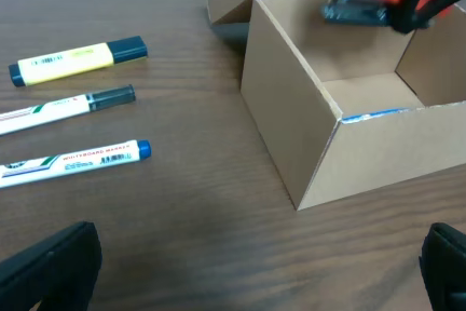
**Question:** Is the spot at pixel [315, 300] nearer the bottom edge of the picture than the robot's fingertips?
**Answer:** Yes.

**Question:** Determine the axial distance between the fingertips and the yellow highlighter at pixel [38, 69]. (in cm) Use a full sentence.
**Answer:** The axial distance from the jaws to the yellow highlighter at pixel [38, 69] is 21.5 cm.

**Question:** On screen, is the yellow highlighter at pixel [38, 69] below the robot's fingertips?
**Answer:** No.

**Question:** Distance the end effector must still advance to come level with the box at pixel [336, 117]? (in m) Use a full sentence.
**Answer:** To be level with the box at pixel [336, 117], the gripper must still advance 0.097 m.

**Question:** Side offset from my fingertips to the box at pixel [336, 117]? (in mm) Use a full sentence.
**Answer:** The lateral shift required before the jaws line up with the box at pixel [336, 117] is 42 mm right.

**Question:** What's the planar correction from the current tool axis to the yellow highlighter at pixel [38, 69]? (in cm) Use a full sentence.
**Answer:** To center the yellow highlighter at pixel [38, 69] on the tool axis, the gripper moves 18.9 cm left and 2.2 cm down.

